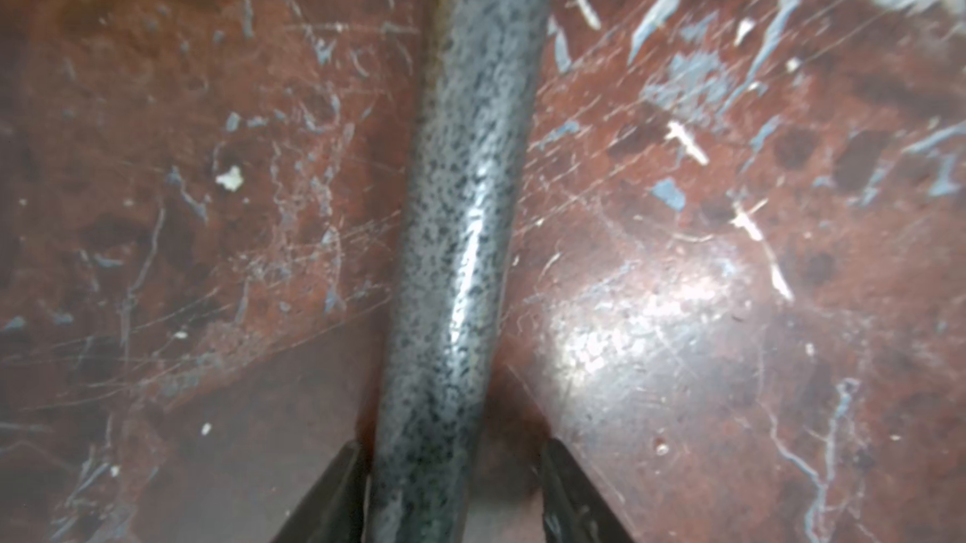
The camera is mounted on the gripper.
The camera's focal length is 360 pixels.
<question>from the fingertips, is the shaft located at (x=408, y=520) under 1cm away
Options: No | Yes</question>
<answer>No</answer>
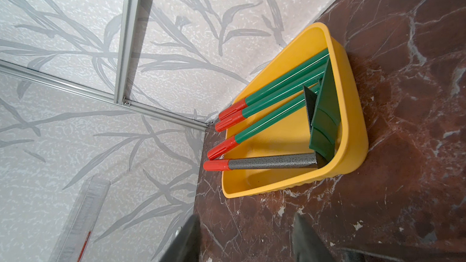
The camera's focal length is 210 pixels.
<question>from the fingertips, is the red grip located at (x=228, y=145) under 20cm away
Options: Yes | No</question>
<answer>No</answer>
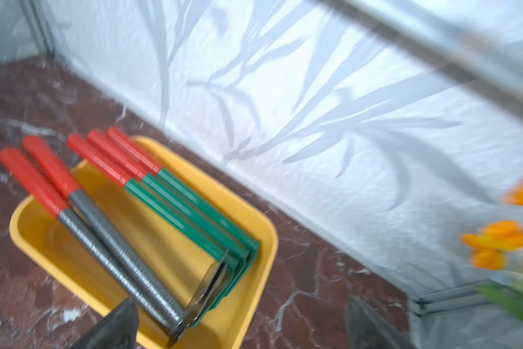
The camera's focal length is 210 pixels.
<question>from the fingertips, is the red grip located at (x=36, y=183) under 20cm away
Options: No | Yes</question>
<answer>No</answer>
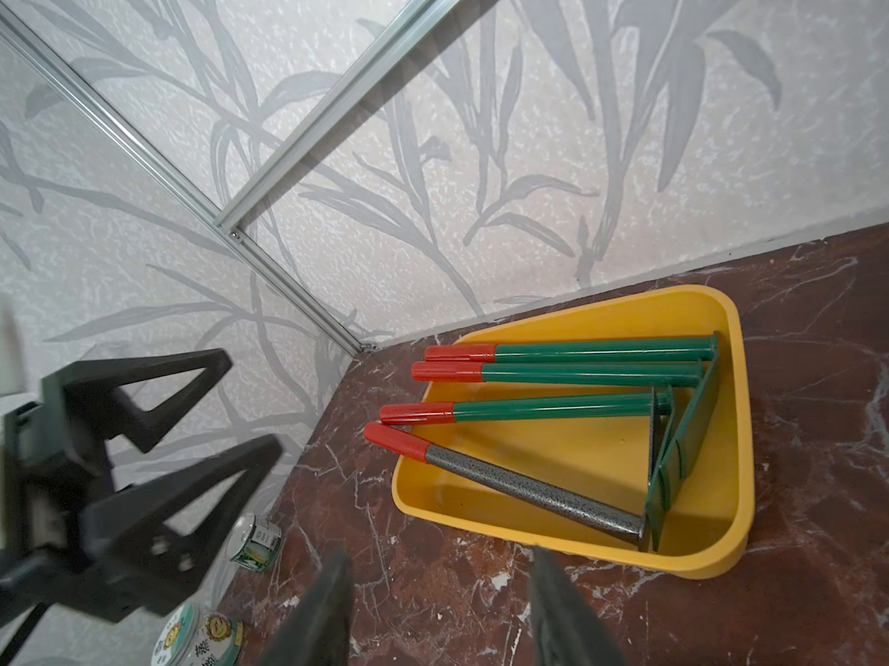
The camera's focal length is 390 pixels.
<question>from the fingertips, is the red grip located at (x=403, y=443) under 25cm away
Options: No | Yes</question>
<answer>No</answer>
